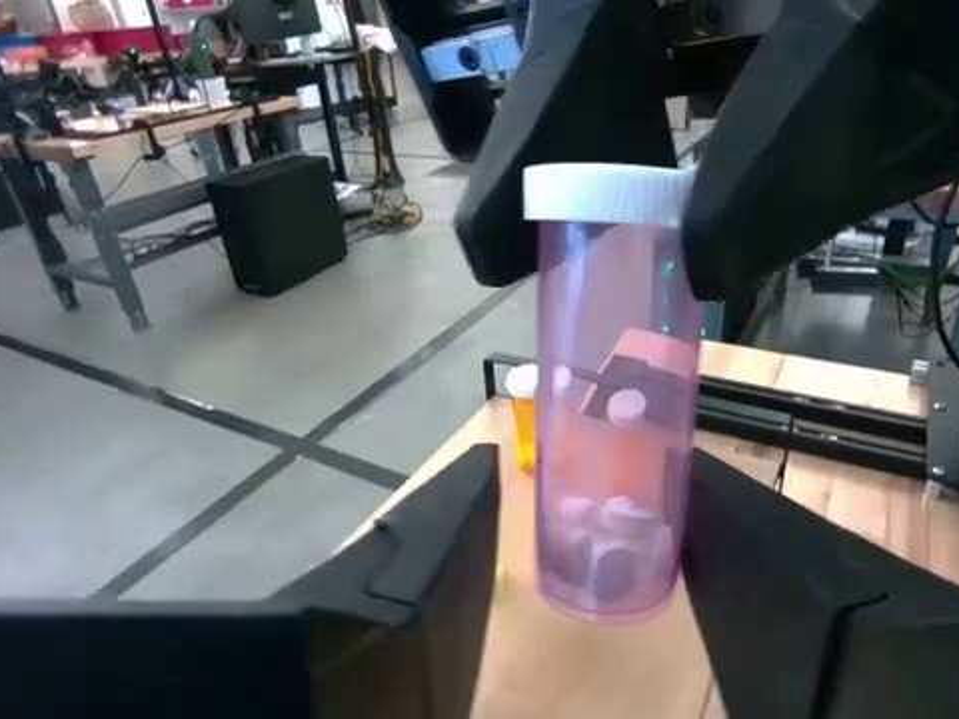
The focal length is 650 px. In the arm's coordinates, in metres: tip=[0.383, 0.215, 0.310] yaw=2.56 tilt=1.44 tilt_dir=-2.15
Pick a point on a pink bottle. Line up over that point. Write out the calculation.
Pink bottle: at (608, 390)
Going straight down, the gripper lands at: (597, 477)
Gap right in the image ≈ 0.001 m
Gap up in the image ≈ -0.012 m, ignoring height (the point only appears above the landing spot because of the viewpoint)
Image right, in the arm's axes = (cos(yaw), sin(yaw)) = (cos(2.56), sin(2.56)) = (-0.836, 0.549)
Image up, in the arm's axes = (-sin(yaw), cos(yaw)) = (-0.549, -0.836)
Move = gap right × image right + gap up × image up = 0.001 × (-0.836, 0.549) + (-0.012) × (-0.549, -0.836) = (0.006, 0.011) m
Target = tip + move = (0.383, 0.215) + (0.006, 0.011) = (0.389, 0.226) m
Length of the move = √(0.006² + 0.011²) = 0.013 m
Already lined up (within 0.02 m)? 0.013 < 0.02, so yes
